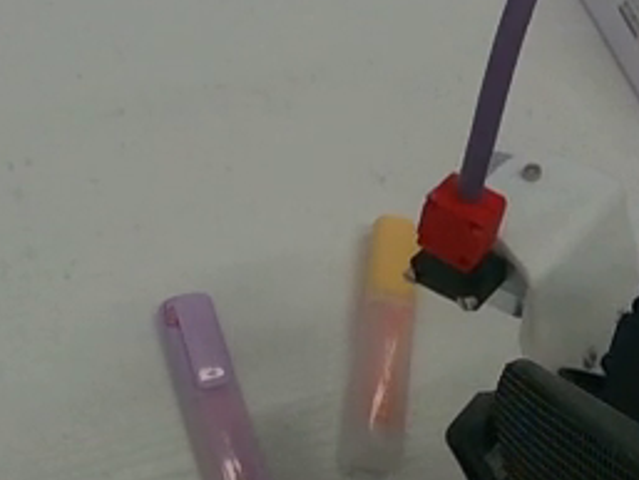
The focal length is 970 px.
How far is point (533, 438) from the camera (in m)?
0.134
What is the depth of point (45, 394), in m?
0.391
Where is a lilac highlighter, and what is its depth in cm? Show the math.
Pixel: (225, 433)
Edge pixels: (192, 445), (251, 426)
Span in pixels = √((251 - 192)² + (445 - 426)²) = 62 px
True span ≈ 2.5 cm
Distance = focal length × true span / span in pixels = 970 × 2.5 / 62 = 39.1 cm
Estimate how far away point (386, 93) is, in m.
0.499
